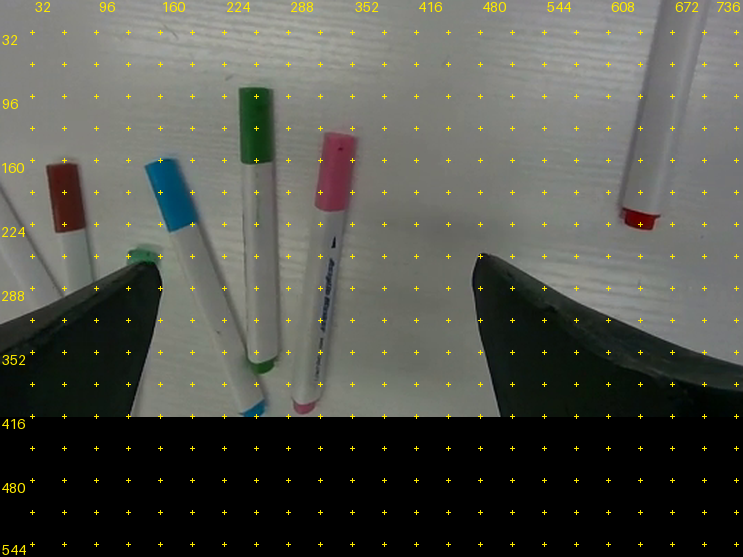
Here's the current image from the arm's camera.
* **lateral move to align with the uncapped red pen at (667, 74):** 5.0 inches right.
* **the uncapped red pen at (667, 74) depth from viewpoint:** 7.8 inches.
